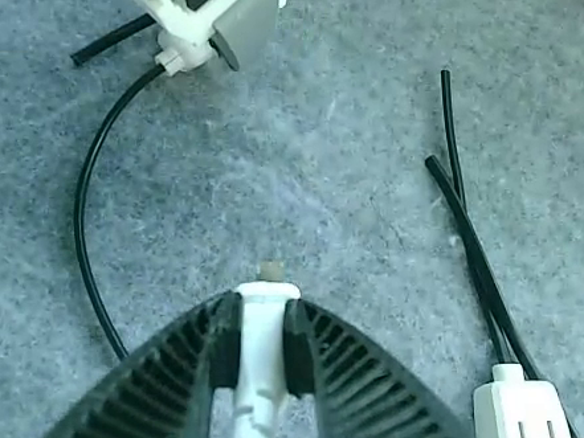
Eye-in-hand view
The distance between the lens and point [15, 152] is 8.6 in.
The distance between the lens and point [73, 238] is 8.4 in.
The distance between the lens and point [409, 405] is 3.6 in.
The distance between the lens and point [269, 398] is 4.5 in.
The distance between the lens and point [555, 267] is 10.2 in.
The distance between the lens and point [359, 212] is 9.6 in.
